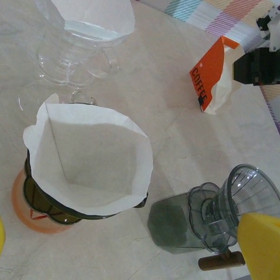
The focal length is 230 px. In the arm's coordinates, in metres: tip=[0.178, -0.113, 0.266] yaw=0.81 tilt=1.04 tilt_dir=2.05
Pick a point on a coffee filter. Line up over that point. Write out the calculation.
Coffee filter: at (87, 158)
Going straight down, the gripper lands at: (19, 252)
Offset right in the image ≈ 0.030 m
Offset up in the image ≈ 0.083 m
Image right, in the arm's axes = (cos(yaw), sin(yaw)) = (cos(0.81), sin(0.81)) = (0.689, 0.724)
Image up, in the arm's axes = (-sin(yaw), cos(yaw)) = (-0.724, 0.689)
Move = offset right * image right + offset up * image up = 0.030 * (0.689, 0.724) + 0.083 * (-0.724, 0.689) = (-0.039, 0.079) m
Goal = tip + move = (0.178, -0.113) + (-0.039, 0.079) = (0.139, -0.034) m
Distance to move = sqrt((-0.039)^2 + 0.079^2) = 0.088 m
Lined up to begin with (within 0.02 m)? 0.088 >= 0.02, so no
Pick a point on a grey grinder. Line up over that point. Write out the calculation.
Grey grinder: at (217, 208)
Going straight down, the gripper lands at: (19, 252)
Offset right in the image ≈ 0.193 m
Offset up in the image ≈ 0.045 m
Image right, in the arm's axes = (cos(yaw), sin(yaw)) = (cos(0.81), sin(0.81)) = (0.689, 0.724)
Image up, in the arm's axes = (-sin(yaw), cos(yaw)) = (-0.724, 0.689)
Move = offset right * image right + offset up * image up = 0.193 * (0.689, 0.724) + 0.045 * (-0.724, 0.689) = (0.100, 0.171) m
Goal = tip + move = (0.178, -0.113) + (0.100, 0.171) = (0.278, 0.058) m
Distance to move = sqrt(0.100^2 + 0.171^2) = 0.198 m
Lined up to begin with (within 0.02 m)? 0.198 >= 0.02, so no
